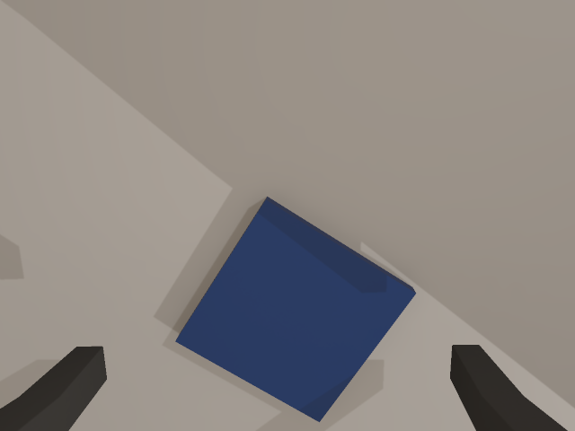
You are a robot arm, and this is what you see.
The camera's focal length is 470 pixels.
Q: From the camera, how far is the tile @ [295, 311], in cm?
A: 13.2 centimetres.
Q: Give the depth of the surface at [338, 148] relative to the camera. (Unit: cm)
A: 12.6 centimetres.
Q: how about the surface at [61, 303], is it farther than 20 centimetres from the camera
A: No.
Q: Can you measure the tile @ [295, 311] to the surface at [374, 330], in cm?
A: 2.3 centimetres.
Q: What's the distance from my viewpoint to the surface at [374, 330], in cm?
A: 13.3 centimetres.
